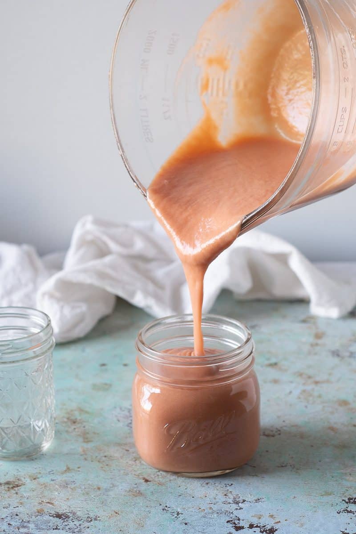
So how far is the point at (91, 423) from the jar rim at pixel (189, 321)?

about 11.3 cm

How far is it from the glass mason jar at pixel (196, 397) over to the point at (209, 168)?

about 17.7 cm

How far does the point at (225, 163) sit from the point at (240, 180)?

about 3.4 cm

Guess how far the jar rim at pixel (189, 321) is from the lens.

about 83.8 cm

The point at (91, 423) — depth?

about 84.4 cm

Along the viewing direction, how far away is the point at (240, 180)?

about 78.6 cm

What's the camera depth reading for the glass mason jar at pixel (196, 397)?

about 75.4 cm

